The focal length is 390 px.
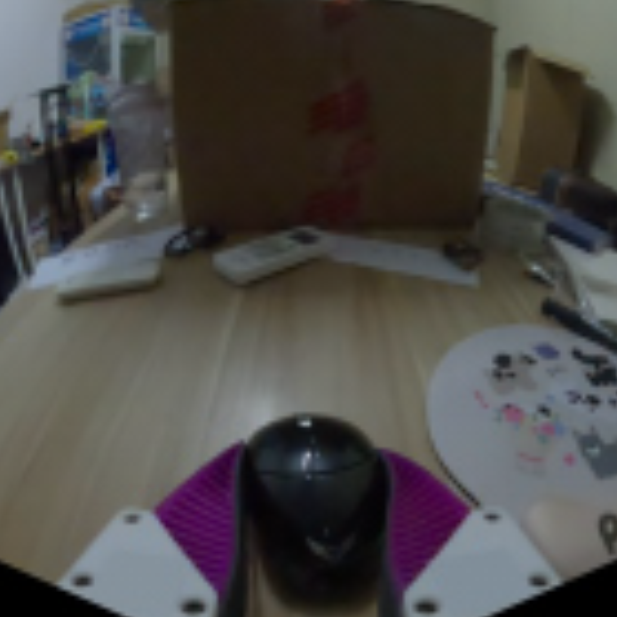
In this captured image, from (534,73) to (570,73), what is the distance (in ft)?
0.77

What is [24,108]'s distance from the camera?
208.9 centimetres

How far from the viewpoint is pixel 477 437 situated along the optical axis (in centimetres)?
21.6

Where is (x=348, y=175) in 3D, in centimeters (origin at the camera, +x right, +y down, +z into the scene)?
(5.1, -16.9, 47.3)

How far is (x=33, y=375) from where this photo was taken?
25.7cm

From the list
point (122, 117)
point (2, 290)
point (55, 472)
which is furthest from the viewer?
point (2, 290)

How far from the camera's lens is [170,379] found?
0.870 feet

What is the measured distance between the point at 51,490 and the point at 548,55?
2337 mm

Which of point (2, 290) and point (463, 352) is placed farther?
point (2, 290)

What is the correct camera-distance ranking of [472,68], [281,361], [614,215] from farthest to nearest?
1. [614,215]
2. [472,68]
3. [281,361]

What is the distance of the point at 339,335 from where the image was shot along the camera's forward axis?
31.3 centimetres

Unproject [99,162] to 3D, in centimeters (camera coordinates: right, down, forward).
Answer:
(-160.3, -112.4, 252.2)

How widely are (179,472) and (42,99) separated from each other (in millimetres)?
2612

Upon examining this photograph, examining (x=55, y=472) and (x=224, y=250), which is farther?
(x=224, y=250)

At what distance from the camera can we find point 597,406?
22.6cm

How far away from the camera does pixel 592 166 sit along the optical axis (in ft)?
5.48

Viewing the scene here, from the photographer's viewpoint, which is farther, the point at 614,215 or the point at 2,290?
the point at 2,290

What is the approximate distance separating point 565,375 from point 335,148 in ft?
1.18

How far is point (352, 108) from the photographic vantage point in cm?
42.4

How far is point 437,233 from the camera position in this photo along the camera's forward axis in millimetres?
511

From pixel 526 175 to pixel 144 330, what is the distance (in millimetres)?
2181

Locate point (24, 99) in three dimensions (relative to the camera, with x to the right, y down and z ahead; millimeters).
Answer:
(-2230, -1632, 2055)

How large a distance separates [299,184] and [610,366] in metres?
0.41
